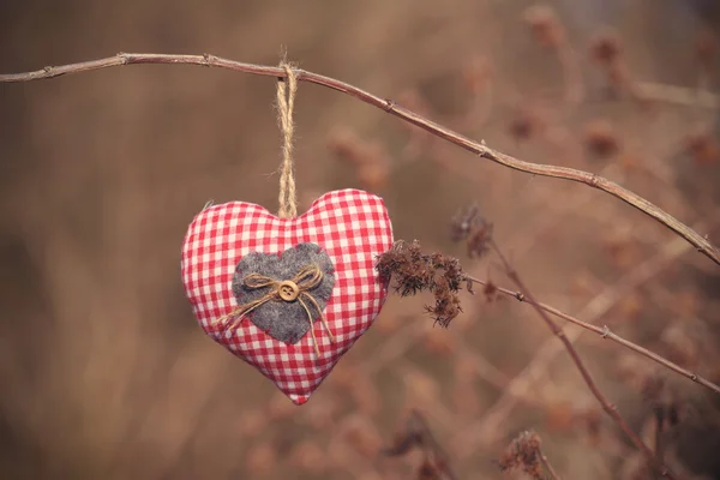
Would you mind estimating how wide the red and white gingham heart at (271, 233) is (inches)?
4.1 inches
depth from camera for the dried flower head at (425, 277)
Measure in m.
0.431 meters
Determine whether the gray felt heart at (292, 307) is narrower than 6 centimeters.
yes
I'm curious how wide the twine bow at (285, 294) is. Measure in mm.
49 millimeters
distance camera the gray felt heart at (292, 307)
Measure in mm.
483 millimeters
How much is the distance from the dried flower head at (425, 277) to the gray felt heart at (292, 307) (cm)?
8.3 centimeters
